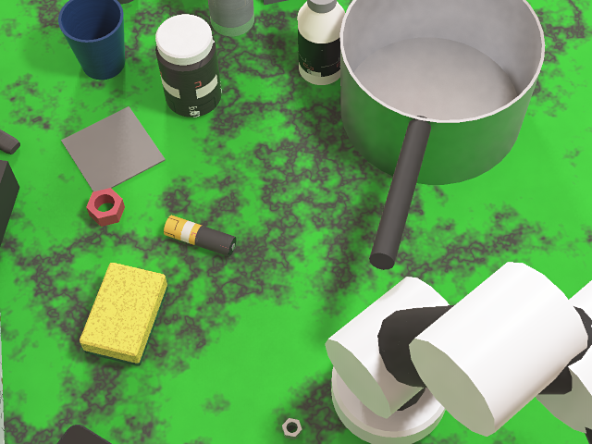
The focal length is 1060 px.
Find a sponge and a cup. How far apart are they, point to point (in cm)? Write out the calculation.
Sponge: at (124, 314), depth ≈ 99.7 cm
Cup: at (92, 26), depth ≈ 116.2 cm
Gap across the image ≈ 30.6 cm
Depth gap = 116.2 − 99.7 = 16.5 cm
Distance = √(gap across the image² + depth gap²) = √(30.6² + 16.5²) = 34.8 cm
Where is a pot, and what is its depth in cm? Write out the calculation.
Position in the image: (438, 82)
Edge pixels: (347, 135), (518, 135)
Span in pixels = 518 − 347 = 171 px
Real span ≈ 17.5 cm
Depth = focal length × real span ÷ span in pixels = 1060 × 17.5 ÷ 171 = 108.5 cm
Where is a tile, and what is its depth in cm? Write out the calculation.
Position in the image: (113, 150)
Edge pixels: (78, 168), (146, 132)
Span in pixels = √((146 − 78)² + (168 − 132)²) = 77 px
Real span ≈ 8.1 cm
Depth = focal length × real span ÷ span in pixels = 1060 × 8.1 ÷ 77 = 111.5 cm
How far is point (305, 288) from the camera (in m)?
1.038
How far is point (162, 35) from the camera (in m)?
1.063
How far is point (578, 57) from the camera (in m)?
1.172
